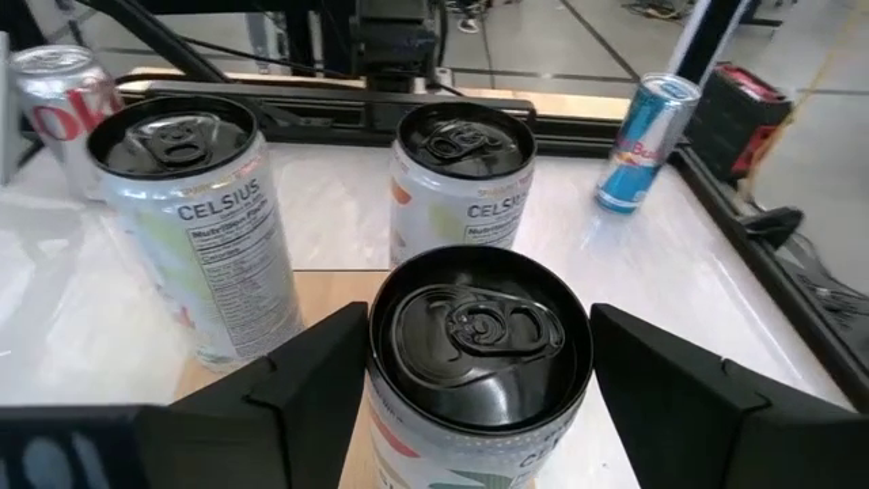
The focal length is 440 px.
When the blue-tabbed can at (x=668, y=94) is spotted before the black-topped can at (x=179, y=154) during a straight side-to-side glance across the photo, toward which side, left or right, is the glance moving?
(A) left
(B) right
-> (A)
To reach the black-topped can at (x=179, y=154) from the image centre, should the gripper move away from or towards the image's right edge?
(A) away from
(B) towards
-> (A)
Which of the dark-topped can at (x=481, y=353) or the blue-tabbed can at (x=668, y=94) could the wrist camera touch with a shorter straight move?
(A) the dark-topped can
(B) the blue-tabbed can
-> (A)
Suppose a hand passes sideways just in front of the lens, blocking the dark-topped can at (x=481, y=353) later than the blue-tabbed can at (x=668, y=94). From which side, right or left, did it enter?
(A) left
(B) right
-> (B)
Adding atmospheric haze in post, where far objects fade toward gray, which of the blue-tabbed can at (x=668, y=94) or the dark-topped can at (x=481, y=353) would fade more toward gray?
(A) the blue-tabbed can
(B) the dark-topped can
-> (A)
